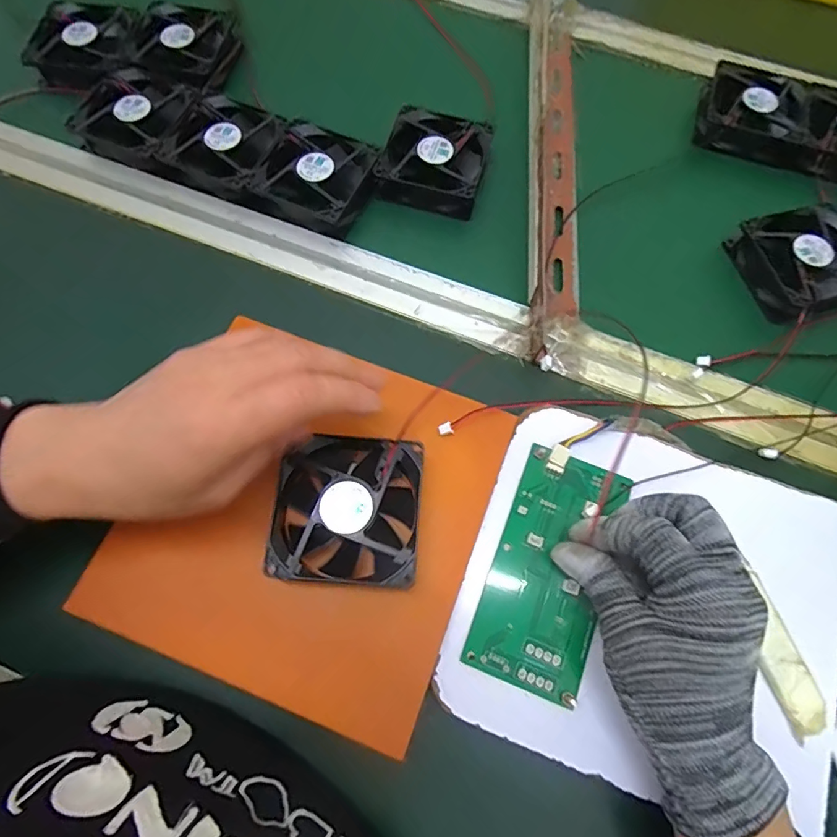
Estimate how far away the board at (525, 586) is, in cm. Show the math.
Opposite edges: (587, 462), (513, 685)
True size ~ 13.6 cm
Apparent size = sqrt((587 - 513)**2 + (685 - 462)**2) = 235 px
Focal length ~ 490 px
Depth = focal length * true size / apparent size = 490 * 13.6 / 235 = 28.4 cm
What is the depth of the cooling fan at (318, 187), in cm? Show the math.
Opposite edges: (263, 161), (369, 199)
True size ~ 9.0 cm
Apparent size = sqrt((369 - 263)**2 + (199 - 161)**2) = 113 px
Depth = focal length * true size / apparent size = 490 * 9.0 / 113 = 39.0 cm
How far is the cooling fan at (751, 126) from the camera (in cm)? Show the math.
Opposite edges: (694, 117), (810, 148)
True size ~ 10.4 cm
Apparent size = sqrt((810 - 694)**2 + (148 - 117)**2) = 120 px
Depth = focal length * true size / apparent size = 490 * 10.4 / 120 = 42.5 cm
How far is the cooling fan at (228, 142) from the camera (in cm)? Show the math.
Opposite edges: (248, 104), (193, 188)
True size ~ 8.2 cm
Apparent size = sqrt((248 - 193)**2 + (188 - 104)**2) = 100 px
Depth = focal length * true size / apparent size = 490 * 8.2 / 100 = 40.2 cm
